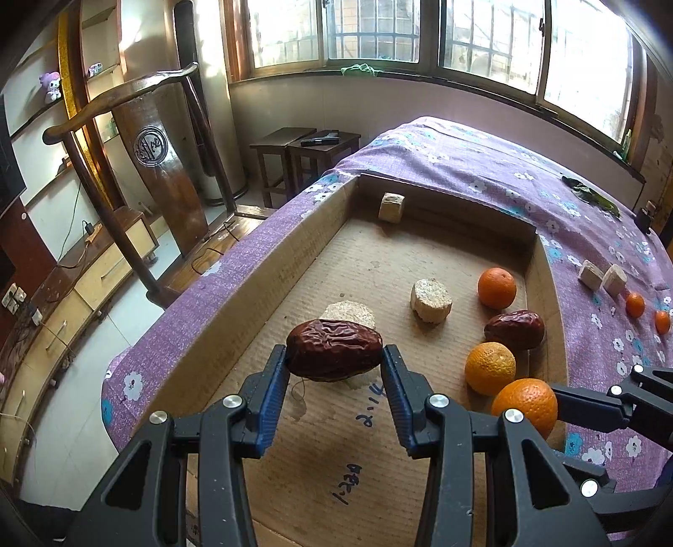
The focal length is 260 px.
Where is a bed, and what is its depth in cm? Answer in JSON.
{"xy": [484, 168], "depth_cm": 37.9}
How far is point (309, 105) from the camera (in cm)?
132.0
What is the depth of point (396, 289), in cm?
19.7
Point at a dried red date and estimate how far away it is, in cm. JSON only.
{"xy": [335, 356], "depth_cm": 10.3}
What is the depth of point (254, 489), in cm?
10.1
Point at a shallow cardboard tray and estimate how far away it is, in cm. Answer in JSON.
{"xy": [236, 303], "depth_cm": 14.9}
